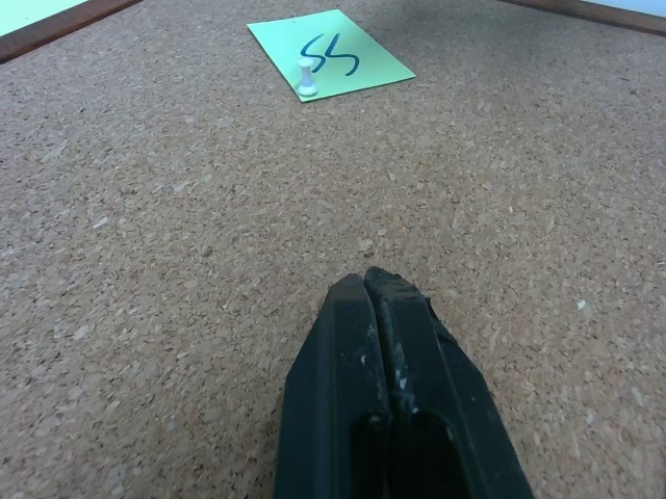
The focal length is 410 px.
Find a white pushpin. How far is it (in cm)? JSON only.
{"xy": [306, 88], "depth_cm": 16.4}
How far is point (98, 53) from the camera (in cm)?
18.1
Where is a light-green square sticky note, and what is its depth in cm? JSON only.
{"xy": [352, 62], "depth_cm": 17.9}
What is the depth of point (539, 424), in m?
0.088
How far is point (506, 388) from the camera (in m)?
0.092
